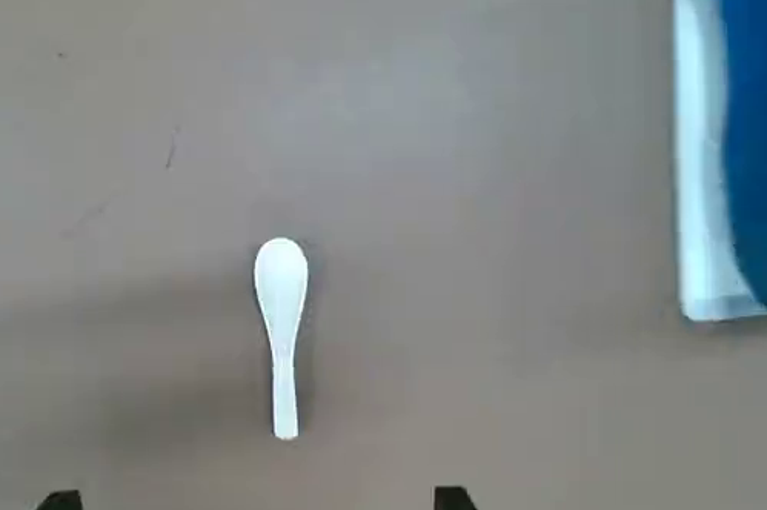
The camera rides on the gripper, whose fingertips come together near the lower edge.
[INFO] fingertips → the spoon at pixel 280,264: 0.251 metres
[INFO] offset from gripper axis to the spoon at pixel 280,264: left 0.004 metres and up 0.039 metres
